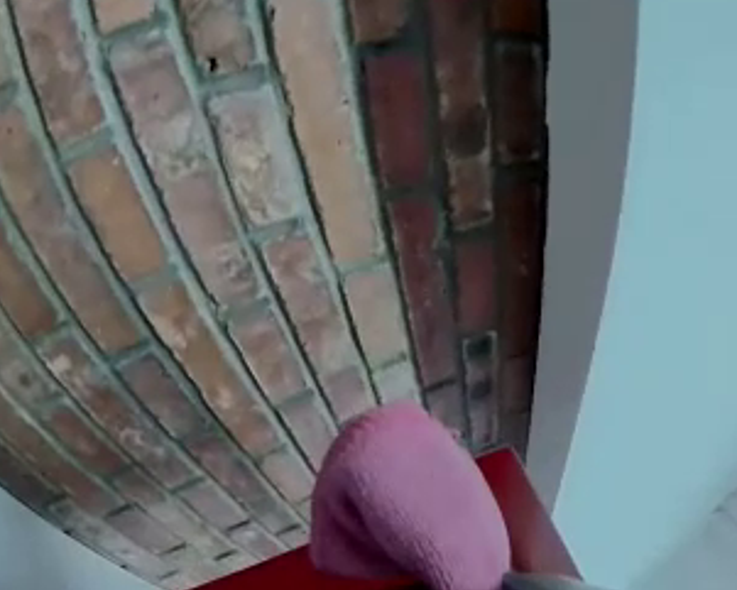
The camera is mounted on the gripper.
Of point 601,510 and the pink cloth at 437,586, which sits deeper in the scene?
Point 601,510 is the farther one.

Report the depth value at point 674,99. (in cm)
Its depth is about 19.3cm.

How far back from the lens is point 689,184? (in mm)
Approximately 225mm.

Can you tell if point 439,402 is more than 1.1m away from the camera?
No

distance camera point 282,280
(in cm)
Maybe 35.2cm.

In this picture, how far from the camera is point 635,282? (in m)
It's roughly 0.260m from the lens.

